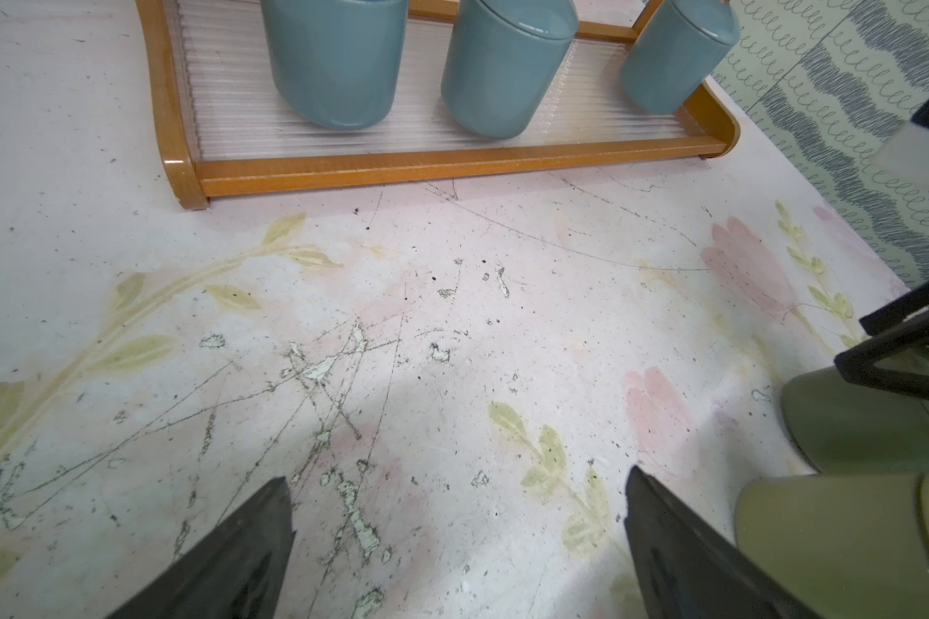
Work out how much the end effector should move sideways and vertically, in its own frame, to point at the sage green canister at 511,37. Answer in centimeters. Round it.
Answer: Move the gripper 3 centimeters to the right and 12 centimeters up.
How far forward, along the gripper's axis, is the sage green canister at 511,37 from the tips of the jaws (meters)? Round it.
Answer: It's 0.18 meters.
